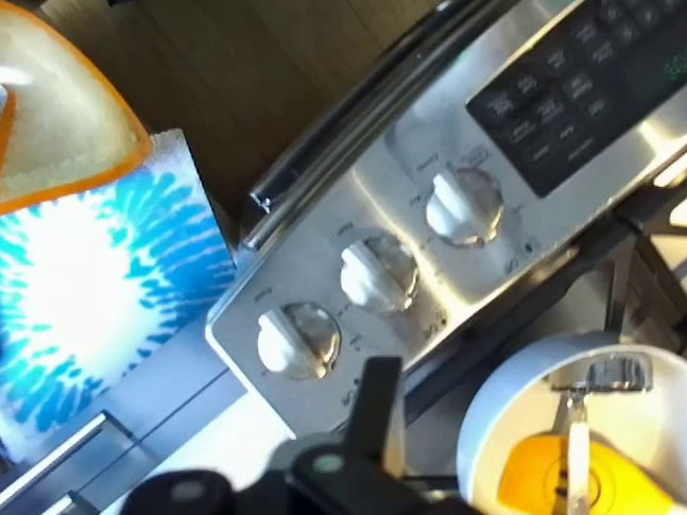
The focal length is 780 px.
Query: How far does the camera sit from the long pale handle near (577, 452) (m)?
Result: 0.489 m
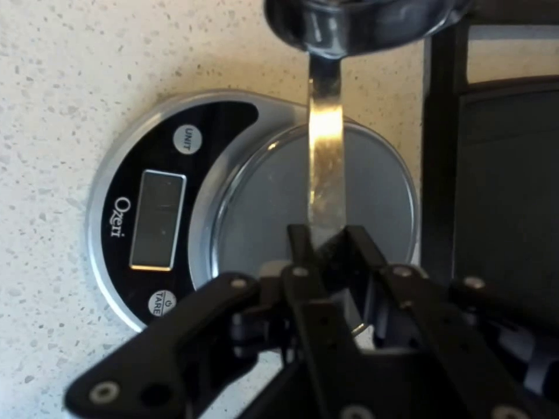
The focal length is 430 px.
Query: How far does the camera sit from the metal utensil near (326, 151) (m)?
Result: 0.169 m
